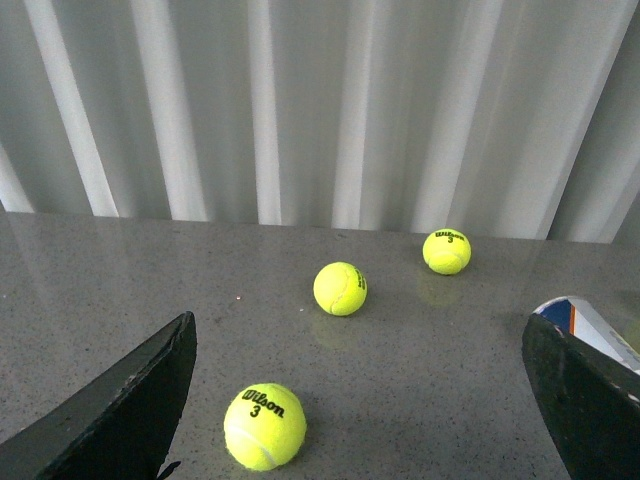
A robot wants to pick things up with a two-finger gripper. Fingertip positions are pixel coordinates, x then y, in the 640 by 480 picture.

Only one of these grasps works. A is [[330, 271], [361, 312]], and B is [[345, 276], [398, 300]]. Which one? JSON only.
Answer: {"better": "A", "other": "slips"}

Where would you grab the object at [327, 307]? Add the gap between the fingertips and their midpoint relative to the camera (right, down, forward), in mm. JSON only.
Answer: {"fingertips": [[304, 286], [375, 295]], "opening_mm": 89, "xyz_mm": [26, 56, 503]}

